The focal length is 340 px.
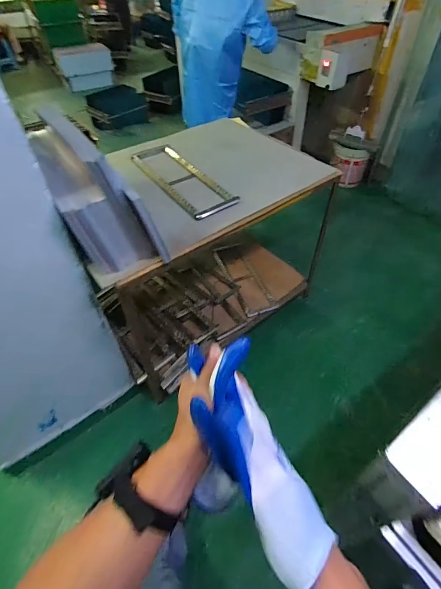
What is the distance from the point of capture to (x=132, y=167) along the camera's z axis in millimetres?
1364

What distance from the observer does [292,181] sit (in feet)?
4.866

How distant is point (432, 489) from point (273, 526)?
18.0 centimetres

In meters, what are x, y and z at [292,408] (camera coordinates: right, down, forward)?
(0.337, 0.510, 1.585)

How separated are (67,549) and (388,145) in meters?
2.896

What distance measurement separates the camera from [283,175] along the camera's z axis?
4.873 ft

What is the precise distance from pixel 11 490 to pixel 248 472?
1470mm

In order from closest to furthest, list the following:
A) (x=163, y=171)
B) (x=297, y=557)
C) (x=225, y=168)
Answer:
(x=297, y=557), (x=163, y=171), (x=225, y=168)

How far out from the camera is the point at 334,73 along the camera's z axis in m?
1.930

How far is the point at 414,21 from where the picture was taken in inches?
76.33

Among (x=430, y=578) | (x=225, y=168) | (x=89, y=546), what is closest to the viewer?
(x=89, y=546)

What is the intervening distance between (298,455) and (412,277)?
49.60 inches

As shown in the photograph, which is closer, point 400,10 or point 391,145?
point 400,10

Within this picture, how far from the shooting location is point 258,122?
2102 millimetres

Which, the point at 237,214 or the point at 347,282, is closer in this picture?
the point at 237,214

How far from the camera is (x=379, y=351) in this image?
1.541m

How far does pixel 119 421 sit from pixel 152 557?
1.238 m

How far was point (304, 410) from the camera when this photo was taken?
1.577 m

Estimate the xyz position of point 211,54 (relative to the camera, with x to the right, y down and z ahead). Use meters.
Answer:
(-0.047, -1.398, 1.826)

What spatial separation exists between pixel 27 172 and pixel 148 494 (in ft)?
2.485

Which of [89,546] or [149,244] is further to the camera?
[149,244]

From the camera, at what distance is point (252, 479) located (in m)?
0.338

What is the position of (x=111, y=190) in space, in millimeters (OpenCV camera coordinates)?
(-255, -252, 784)
